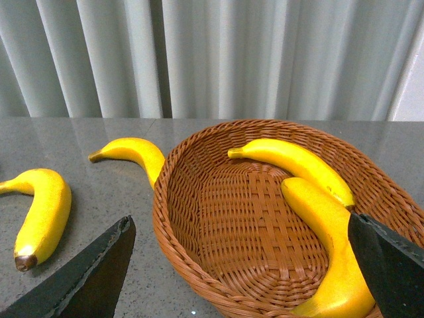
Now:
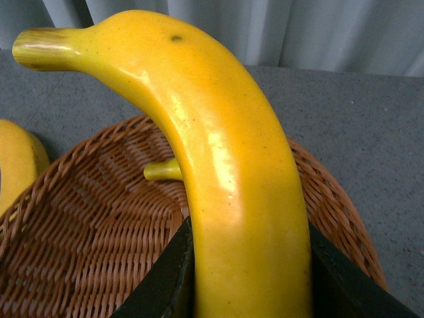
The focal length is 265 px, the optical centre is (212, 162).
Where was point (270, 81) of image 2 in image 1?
hidden
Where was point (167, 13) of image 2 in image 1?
[216, 91]
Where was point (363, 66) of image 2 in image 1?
[342, 116]
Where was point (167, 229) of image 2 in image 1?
[247, 180]
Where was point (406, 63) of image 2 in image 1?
[369, 113]
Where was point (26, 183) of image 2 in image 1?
[160, 158]
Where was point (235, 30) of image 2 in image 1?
[257, 99]
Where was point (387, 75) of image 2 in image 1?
[360, 121]
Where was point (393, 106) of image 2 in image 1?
[367, 132]
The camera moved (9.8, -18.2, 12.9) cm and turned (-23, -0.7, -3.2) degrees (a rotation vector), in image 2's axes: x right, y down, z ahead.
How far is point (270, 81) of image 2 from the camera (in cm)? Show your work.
Match in image 1: hidden, so can't triangulate
Depth ≈ 39.4 cm
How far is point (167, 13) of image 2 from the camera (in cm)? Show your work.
Match in image 1: (216, 91)
Lens distortion: small
With the camera's turn undone = (216, 91) rotated by (23, 0.7, 3.2) degrees = (229, -44)
Shift in x = 229 - 167 = 62 px
Pixels from centre = 229 - 212 = 17 px
Depth = (focal length × move right - pixels from centre × move ahead) / shift = (265 × 9.8 - 17 × 12.9) / 62 = (2597 - 219.3) / 62 = 2377.7 / 62 = 38.3 cm
